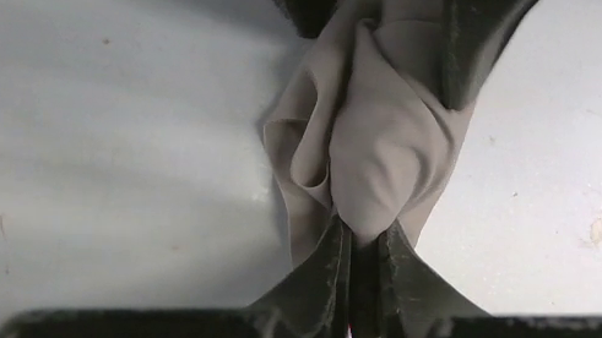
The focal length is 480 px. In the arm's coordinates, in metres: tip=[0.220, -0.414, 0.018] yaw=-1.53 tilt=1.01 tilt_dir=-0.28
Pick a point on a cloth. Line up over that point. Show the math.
Cloth: pixel (362, 142)
Where the gripper would land: (351, 225)
Error right in the image ≈ -0.012 m, ignoring height (the point only appears right of the landing spot because of the viewpoint)
Error up in the image ≈ 0.024 m
Image right, in the arm's axes = (cos(yaw), sin(yaw)) = (cos(-1.53), sin(-1.53)) = (0.041, -0.999)
Image up, in the arm's axes = (-sin(yaw), cos(yaw)) = (0.999, 0.041)
Move = error right × image right + error up × image up = -0.012 × (0.041, -0.999) + 0.024 × (0.999, 0.041) = (0.023, 0.013) m
Target = tip + move = (0.220, -0.414) + (0.023, 0.013) = (0.243, -0.401) m
Length of the move = √(0.023² + 0.013²) = 0.026 m
Lined up before the move (within 0.02 m)? 0.026 ≥ 0.02, so no
